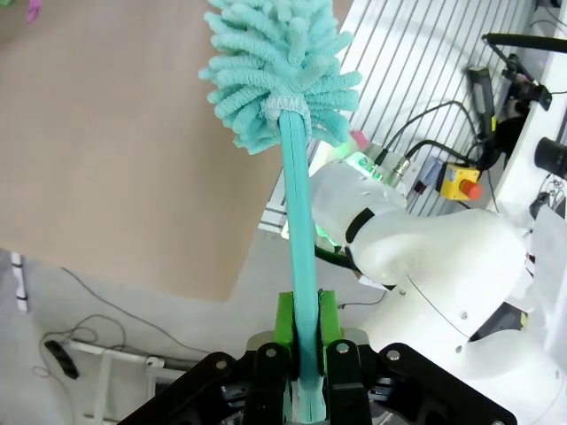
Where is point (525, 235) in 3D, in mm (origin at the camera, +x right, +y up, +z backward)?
(580, -25, -643)

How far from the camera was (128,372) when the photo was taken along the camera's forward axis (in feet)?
5.725

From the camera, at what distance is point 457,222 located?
32.8 cm

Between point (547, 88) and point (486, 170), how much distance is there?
0.272 m

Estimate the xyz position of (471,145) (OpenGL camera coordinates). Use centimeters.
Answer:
(43.3, 19.1, -66.6)

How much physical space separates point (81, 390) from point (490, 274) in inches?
100.53

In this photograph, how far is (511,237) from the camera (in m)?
0.288

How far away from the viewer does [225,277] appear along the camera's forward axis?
0.500 metres

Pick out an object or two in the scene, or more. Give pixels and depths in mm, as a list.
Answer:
- duster handle (300, 222): 124 mm

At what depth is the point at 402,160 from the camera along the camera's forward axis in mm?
580

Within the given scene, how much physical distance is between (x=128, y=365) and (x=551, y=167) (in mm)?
2249

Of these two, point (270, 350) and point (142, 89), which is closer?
point (270, 350)

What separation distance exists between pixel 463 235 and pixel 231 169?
11.79 inches

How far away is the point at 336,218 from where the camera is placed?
0.500 m

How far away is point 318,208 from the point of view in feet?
1.820

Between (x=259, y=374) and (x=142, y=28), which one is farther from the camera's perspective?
(x=142, y=28)

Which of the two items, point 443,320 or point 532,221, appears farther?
point 532,221

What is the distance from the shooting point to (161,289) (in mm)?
482
